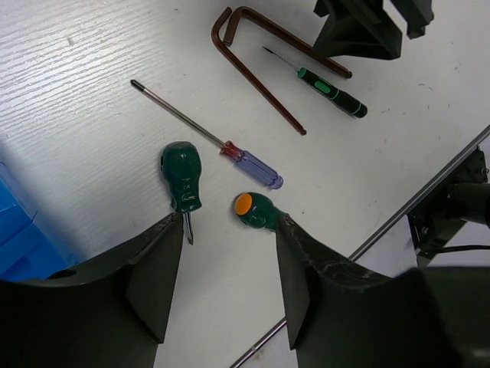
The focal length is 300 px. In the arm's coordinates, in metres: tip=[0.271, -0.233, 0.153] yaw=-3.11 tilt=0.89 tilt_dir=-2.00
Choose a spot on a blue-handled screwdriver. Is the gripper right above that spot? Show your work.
Blue-handled screwdriver: pixel (247, 162)
Spot straight below the gripper: (159, 189)
Offset right in the image: about 0.084 m
Offset up in the image: about 0.023 m
Image right, in the arm's axes = (cos(yaw), sin(yaw)) = (cos(-3.11), sin(-3.11)) = (-1.000, -0.032)
Image up, in the arm's axes = (-sin(yaw), cos(yaw)) = (0.032, -1.000)
Move = offset right * image right + offset up * image up = 0.084 * (-1.000, -0.032) + 0.023 * (0.032, -1.000) = (-0.083, -0.026) m
Goal = tip + move = (0.271, -0.233) + (-0.083, -0.026) = (0.188, -0.259) m
Distance to move = sqrt((-0.083)^2 + (-0.026)^2) = 0.087 m
Lined up (within 0.02 m)? 0.087 >= 0.02, so no
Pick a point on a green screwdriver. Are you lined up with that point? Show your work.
Green screwdriver: pixel (181, 168)
Spot straight below the gripper: (159, 189)
Offset right in the image: about 0.012 m
Offset up in the image: about 0.021 m
Image right, in the arm's axes = (cos(yaw), sin(yaw)) = (cos(-3.11), sin(-3.11)) = (-1.000, -0.032)
Image up, in the arm's axes = (-sin(yaw), cos(yaw)) = (0.032, -1.000)
Move = offset right * image right + offset up * image up = 0.012 * (-1.000, -0.032) + 0.021 * (0.032, -1.000) = (-0.011, -0.021) m
Goal = tip + move = (0.271, -0.233) + (-0.011, -0.021) = (0.260, -0.254) m
Distance to move = sqrt((-0.011)^2 + (-0.021)^2) = 0.024 m
Lined up (within 0.02 m)? 0.024 >= 0.02, so no
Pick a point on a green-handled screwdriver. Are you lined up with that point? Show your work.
Green-handled screwdriver: pixel (354, 107)
Spot straight below the gripper: (159, 189)
Offset right in the image: about 0.221 m
Offset up in the image: about 0.085 m
Image right, in the arm's axes = (cos(yaw), sin(yaw)) = (cos(-3.11), sin(-3.11)) = (-1.000, -0.032)
Image up, in the arm's axes = (-sin(yaw), cos(yaw)) = (0.032, -1.000)
Move = offset right * image right + offset up * image up = 0.221 * (-1.000, -0.032) + 0.085 * (0.032, -1.000) = (-0.218, -0.092) m
Goal = tip + move = (0.271, -0.233) + (-0.218, -0.092) = (0.053, -0.325) m
Distance to move = sqrt((-0.218)^2 + (-0.092)^2) = 0.237 m
Lined up (within 0.02 m)? 0.237 >= 0.02, so no
